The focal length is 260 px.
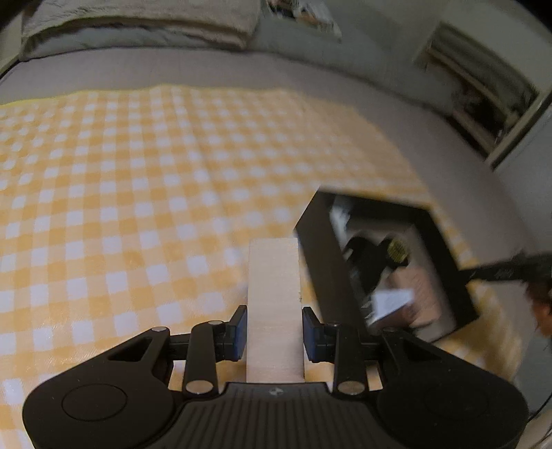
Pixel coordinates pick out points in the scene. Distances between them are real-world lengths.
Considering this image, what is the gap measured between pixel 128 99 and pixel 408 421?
499 mm

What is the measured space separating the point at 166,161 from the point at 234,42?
57.7cm

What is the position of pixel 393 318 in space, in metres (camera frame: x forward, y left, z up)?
(0.189, -0.096, -0.055)

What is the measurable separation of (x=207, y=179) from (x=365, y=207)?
0.635 feet

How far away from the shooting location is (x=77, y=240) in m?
0.190

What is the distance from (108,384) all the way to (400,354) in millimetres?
90

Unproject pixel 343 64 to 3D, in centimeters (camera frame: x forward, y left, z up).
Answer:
(80.0, -26.9, 74.7)

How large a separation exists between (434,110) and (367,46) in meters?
0.572

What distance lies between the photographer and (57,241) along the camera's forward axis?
0.178 m

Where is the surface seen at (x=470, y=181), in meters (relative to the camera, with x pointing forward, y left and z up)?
(0.709, -0.704, 0.253)

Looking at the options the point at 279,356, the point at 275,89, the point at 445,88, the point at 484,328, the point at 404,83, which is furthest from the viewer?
the point at 445,88

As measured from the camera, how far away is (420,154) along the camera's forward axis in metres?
0.626

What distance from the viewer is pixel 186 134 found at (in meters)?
0.328

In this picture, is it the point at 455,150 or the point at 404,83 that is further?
the point at 404,83

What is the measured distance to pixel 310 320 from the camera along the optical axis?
0.403 ft

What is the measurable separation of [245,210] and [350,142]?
1.039 feet

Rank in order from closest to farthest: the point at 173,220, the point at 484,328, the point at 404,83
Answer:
the point at 173,220 < the point at 484,328 < the point at 404,83

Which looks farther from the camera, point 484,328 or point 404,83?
point 404,83

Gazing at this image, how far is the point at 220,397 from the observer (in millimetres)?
57

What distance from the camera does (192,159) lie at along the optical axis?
1.006 feet

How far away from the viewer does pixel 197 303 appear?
0.212 m

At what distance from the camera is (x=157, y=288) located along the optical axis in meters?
0.205

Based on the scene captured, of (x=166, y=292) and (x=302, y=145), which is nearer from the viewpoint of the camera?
(x=166, y=292)
